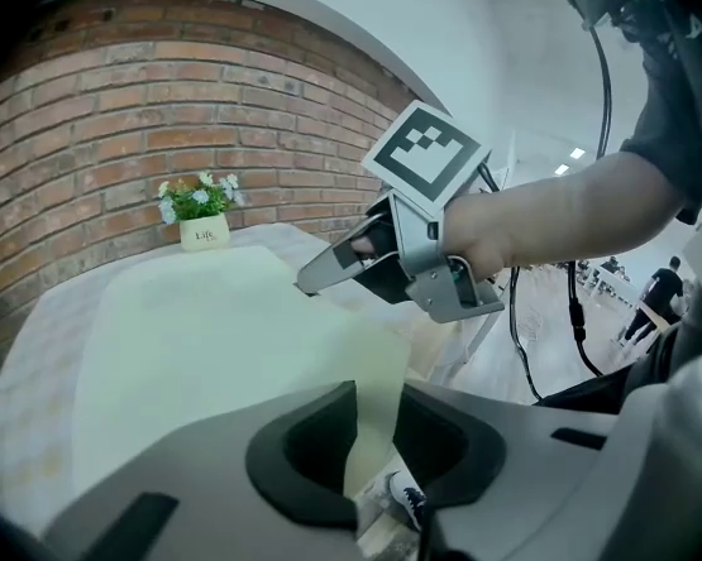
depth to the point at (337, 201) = 78.3 cm
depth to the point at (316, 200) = 70.8 cm
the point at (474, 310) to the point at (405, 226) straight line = 8.4 cm
